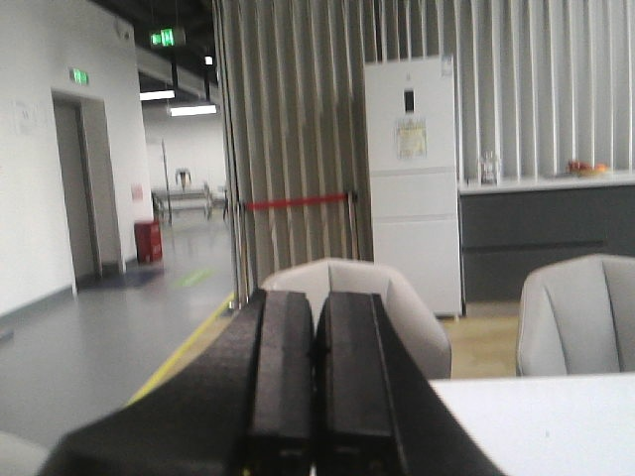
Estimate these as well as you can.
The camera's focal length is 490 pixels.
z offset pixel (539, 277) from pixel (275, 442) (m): 1.054
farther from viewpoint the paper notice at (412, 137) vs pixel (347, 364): paper notice at (412, 137)
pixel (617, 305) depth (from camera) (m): 1.092
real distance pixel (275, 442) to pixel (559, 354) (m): 1.140
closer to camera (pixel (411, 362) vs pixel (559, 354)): pixel (411, 362)
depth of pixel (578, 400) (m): 0.817
